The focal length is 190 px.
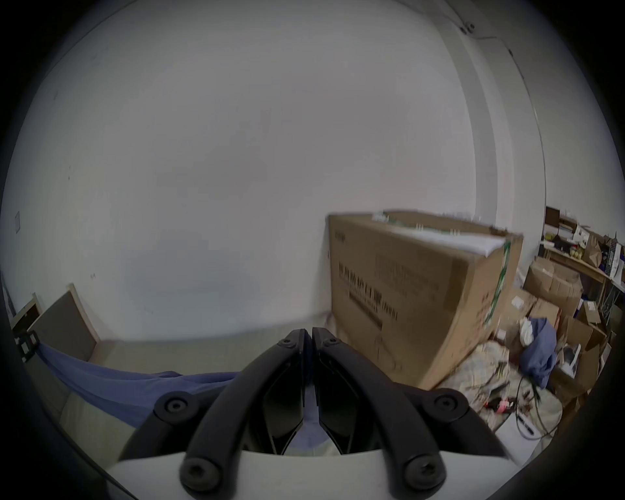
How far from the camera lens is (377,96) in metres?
0.67

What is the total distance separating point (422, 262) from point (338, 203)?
52.0 centimetres

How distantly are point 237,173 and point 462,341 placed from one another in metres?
0.88

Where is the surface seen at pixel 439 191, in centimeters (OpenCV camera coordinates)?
(80.2, -37.1, 95.8)

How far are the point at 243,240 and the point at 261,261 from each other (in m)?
0.12

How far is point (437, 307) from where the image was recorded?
11.45 inches

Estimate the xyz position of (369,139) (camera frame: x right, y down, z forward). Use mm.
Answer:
(261, -513, 731)

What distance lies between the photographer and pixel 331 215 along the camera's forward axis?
769 millimetres

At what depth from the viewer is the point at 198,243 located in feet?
2.12

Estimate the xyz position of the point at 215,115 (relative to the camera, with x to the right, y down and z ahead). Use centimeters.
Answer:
(-37.2, -52.0, 52.0)

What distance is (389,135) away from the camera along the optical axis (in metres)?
0.75

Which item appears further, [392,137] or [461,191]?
[461,191]

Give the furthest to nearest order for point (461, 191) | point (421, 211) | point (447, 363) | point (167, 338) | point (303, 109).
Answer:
1. point (461, 191)
2. point (421, 211)
3. point (167, 338)
4. point (303, 109)
5. point (447, 363)

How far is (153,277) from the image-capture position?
1.996 ft

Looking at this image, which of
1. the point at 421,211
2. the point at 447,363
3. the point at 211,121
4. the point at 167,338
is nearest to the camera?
the point at 447,363

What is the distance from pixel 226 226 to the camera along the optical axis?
665 mm

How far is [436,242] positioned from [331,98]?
735 mm

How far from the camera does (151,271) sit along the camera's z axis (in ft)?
1.96

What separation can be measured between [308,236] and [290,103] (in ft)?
1.87

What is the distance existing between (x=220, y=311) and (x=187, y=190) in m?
0.53

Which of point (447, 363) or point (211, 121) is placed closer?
point (447, 363)

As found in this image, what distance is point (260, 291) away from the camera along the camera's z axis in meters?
0.79

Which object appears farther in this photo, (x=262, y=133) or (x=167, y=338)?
(x=167, y=338)
